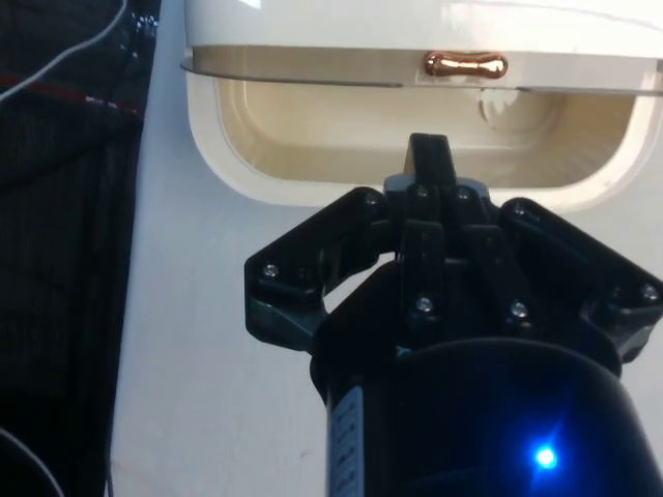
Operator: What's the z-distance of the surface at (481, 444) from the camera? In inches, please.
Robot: 4.1 in.
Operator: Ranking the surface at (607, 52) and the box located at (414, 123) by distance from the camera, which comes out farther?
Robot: The box located at (414, 123).
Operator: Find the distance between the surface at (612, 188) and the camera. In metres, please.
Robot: 0.474 m.
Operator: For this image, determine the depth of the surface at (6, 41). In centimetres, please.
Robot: 132.8 cm.
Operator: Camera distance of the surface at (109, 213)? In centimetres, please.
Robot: 139.3 cm.
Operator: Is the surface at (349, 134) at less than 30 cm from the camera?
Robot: No.
